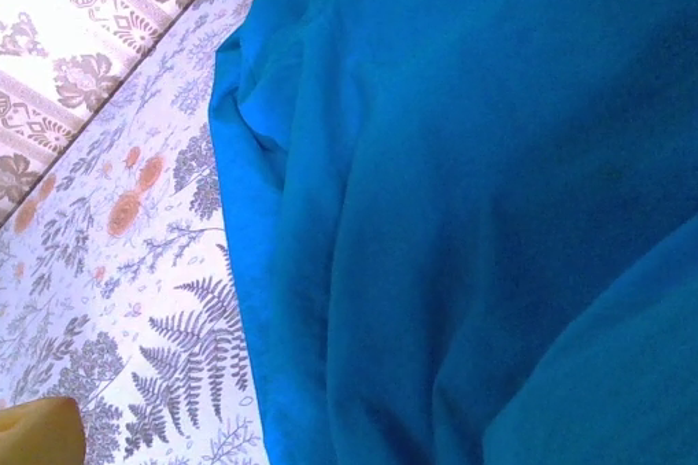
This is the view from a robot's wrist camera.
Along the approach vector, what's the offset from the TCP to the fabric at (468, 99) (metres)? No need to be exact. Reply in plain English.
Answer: To be level with the fabric at (468, 99), the gripper must still advance 0.17 m.
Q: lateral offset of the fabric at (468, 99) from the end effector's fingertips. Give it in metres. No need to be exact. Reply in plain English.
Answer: Lining my fingers up with the fabric at (468, 99) takes a sideways move of 0.08 m to the right.
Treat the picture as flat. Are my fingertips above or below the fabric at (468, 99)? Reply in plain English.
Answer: In the picture, the fingertips are below the fabric at (468, 99).
